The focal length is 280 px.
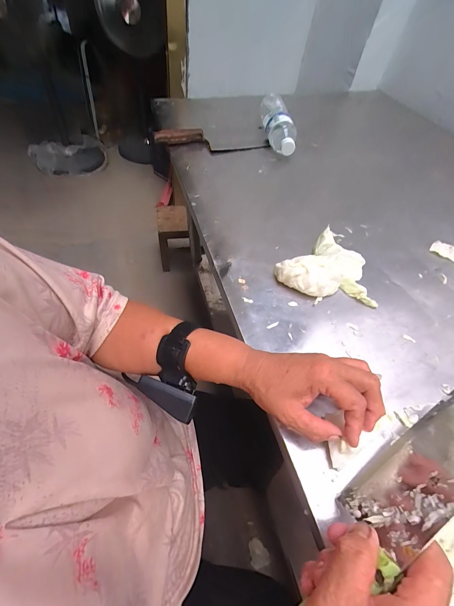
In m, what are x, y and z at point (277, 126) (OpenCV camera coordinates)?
(0.121, -0.420, 0.660)

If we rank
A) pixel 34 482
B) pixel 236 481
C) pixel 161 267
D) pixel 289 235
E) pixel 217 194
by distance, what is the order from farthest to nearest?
pixel 161 267
pixel 236 481
pixel 217 194
pixel 289 235
pixel 34 482

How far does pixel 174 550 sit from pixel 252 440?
58.6 cm

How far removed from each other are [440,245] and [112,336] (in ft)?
1.91

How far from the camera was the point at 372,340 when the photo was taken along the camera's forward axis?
37.7 cm

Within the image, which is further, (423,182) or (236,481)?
(236,481)

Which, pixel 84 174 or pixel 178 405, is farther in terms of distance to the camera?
pixel 84 174

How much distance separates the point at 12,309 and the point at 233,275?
27.6 cm

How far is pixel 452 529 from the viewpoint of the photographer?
244 millimetres

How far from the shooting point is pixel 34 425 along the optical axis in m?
0.18

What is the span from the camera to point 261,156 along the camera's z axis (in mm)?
679

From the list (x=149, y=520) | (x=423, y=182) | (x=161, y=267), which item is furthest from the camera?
(x=161, y=267)

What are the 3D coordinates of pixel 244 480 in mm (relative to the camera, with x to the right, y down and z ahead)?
(56, 554, 864)

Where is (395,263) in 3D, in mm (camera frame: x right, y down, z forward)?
(293, -68, 480)

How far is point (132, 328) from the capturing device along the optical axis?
0.31 metres

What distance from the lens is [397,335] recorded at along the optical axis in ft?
1.26

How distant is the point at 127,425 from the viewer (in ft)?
0.87

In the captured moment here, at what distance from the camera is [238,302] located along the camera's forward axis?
0.40 m

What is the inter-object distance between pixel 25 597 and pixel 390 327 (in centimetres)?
43.5

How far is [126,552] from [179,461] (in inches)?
6.20

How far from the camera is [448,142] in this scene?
2.273 feet

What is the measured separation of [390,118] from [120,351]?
38.43 inches

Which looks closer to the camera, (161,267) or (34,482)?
(34,482)
